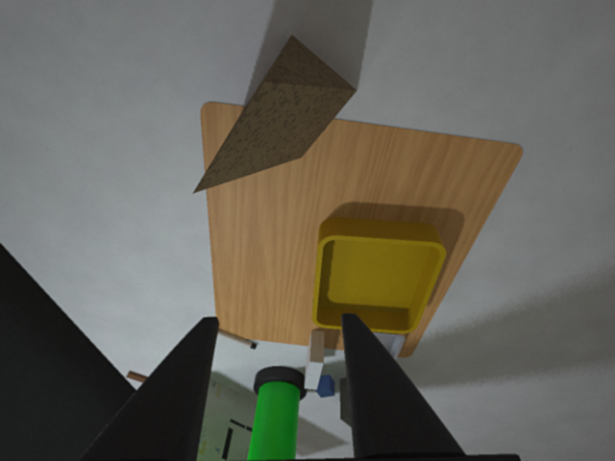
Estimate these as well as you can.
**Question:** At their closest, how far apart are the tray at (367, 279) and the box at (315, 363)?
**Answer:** about 5.0 cm

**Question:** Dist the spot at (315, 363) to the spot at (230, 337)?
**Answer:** about 13.6 cm

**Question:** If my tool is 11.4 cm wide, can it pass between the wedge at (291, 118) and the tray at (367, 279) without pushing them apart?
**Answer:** no

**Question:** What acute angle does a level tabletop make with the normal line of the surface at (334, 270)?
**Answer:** about 90°

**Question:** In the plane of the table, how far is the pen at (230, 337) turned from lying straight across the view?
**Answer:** about 31°

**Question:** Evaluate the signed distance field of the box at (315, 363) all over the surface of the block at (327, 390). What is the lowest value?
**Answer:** about 5.1 cm

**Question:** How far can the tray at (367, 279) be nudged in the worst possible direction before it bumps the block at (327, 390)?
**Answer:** about 16.7 cm

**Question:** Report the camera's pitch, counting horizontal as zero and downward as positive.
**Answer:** about 52°

